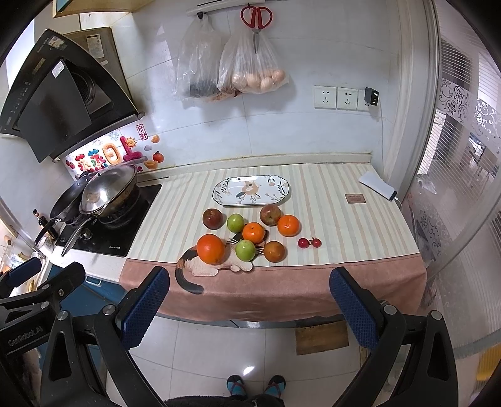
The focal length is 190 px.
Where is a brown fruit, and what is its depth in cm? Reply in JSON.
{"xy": [275, 251], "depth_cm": 48.4}
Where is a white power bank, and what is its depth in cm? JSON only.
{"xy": [375, 185], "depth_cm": 63.8}
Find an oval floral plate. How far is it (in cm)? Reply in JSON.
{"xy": [251, 190], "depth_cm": 71.4}
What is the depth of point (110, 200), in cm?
57.3
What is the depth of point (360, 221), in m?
0.551
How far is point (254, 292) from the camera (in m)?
0.456
